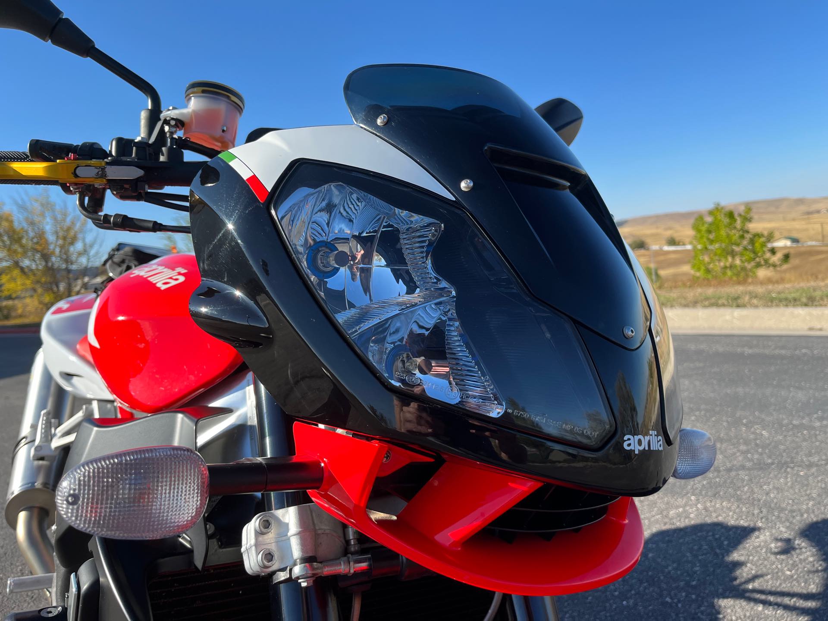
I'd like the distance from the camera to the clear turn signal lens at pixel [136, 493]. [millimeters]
541 millimeters

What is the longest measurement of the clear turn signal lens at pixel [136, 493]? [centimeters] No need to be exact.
10 centimeters

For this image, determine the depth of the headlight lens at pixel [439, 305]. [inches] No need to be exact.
22 inches

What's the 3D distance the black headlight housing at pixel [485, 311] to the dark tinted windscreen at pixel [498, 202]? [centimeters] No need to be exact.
8 centimeters

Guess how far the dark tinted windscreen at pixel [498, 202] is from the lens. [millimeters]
585 millimeters

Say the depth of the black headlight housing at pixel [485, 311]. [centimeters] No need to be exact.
55 centimeters

